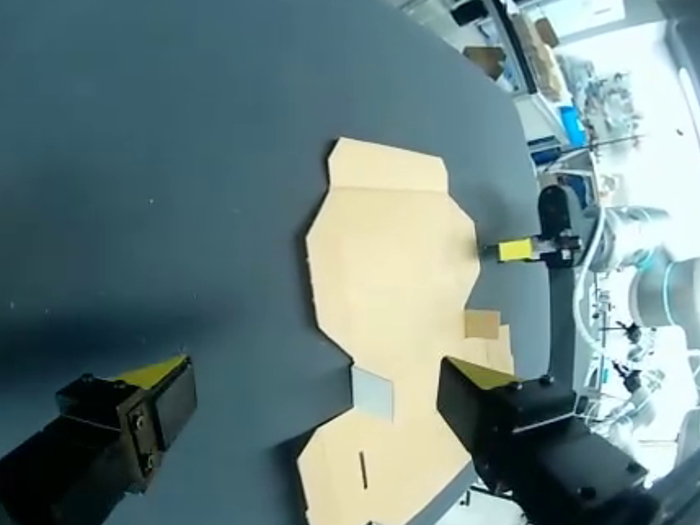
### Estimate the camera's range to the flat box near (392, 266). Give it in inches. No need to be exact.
12 in.

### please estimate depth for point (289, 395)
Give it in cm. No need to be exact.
22 cm.

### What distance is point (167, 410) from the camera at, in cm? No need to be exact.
8 cm.

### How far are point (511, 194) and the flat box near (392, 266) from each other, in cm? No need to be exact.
39 cm.

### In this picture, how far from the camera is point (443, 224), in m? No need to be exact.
0.38 m.

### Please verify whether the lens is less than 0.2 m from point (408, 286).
No.

